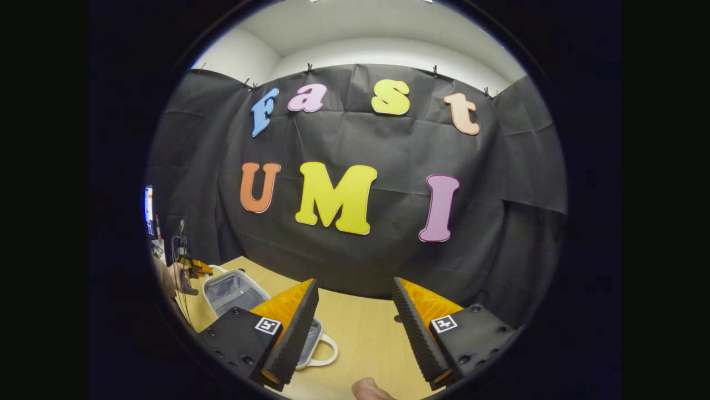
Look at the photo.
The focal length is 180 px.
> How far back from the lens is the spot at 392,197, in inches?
28.0 in.
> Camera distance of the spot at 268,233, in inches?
34.5 in.
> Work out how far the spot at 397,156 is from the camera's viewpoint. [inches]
28.1 in.
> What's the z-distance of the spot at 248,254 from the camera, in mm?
942 mm.
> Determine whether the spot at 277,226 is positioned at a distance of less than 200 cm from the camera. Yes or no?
Yes.
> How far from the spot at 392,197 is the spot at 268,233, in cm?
70.1 cm.
